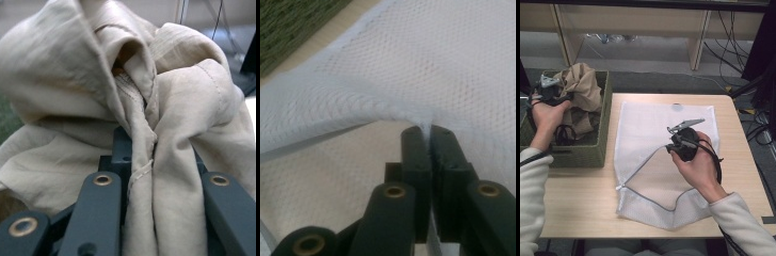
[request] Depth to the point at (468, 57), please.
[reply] 11.4 in
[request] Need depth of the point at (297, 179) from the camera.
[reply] 9.5 in
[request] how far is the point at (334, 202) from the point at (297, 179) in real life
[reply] 1.6 in
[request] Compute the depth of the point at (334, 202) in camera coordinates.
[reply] 9.1 in
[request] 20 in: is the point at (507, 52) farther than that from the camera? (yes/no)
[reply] No
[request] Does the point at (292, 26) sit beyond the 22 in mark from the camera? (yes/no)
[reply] No
